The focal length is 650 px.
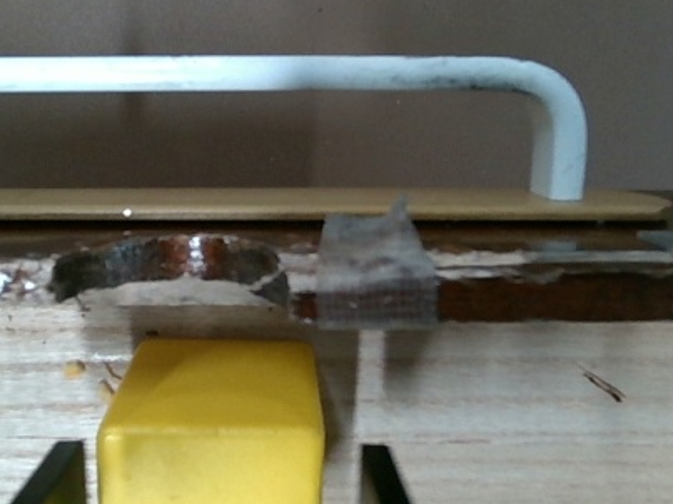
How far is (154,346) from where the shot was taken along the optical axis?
0.570 ft

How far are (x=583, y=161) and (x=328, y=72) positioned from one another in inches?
2.35

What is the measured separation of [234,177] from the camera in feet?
0.949

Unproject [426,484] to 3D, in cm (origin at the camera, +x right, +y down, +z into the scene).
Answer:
(2.7, 7.2, 20.3)

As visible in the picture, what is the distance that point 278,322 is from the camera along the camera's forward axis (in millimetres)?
182

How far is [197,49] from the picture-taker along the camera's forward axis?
0.271 meters

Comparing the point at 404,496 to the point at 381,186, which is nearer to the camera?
the point at 404,496

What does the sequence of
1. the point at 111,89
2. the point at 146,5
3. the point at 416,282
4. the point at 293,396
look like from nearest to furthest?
1. the point at 416,282
2. the point at 111,89
3. the point at 293,396
4. the point at 146,5

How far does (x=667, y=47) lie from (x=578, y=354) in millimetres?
168

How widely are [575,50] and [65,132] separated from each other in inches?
8.86

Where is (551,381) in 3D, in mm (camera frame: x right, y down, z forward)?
(62, 38, 196)

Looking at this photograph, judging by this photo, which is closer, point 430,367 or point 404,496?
point 404,496

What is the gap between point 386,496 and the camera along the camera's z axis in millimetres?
130

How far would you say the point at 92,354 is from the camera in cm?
18.1

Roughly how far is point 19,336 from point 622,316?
6.01 inches

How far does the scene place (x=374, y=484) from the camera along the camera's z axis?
13.5 centimetres

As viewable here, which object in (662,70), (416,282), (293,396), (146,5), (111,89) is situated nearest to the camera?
(416,282)

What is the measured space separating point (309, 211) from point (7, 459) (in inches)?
5.14

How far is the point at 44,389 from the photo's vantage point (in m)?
0.182

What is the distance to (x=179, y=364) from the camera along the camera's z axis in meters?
0.165

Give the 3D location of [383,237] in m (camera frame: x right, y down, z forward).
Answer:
(0.008, -0.003, 0.118)

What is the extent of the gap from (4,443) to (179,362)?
0.069m

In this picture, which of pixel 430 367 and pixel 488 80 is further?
pixel 430 367
